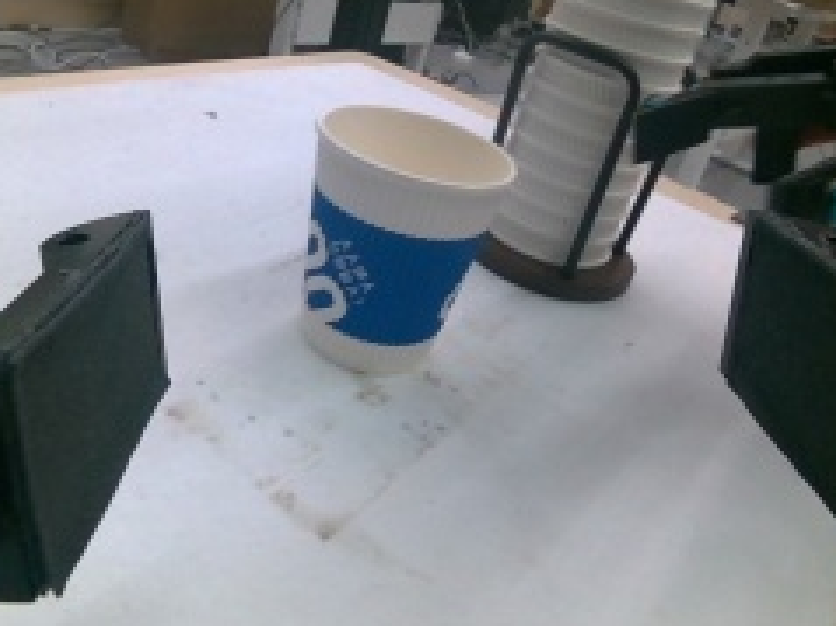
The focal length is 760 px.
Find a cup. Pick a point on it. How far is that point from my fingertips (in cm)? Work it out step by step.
Where the fingertips would meet: at (442, 297), depth: about 11.4 cm
Cup: at (390, 194), depth: about 26.4 cm
Forward = object depth - fingertip depth = 26.4 - 11.4 = 15.0 cm
Right of the fingertips: about -0.6 cm
Down from the fingertips: about -2.6 cm
Straight-line distance = sqrt(forward^2 + right^2 + down^2) = sqrt(15.0^2 + (-0.6)^2 + (-2.6)^2) = 15.2 cm
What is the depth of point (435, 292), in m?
0.293
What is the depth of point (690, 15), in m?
0.361
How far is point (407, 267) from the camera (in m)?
0.281
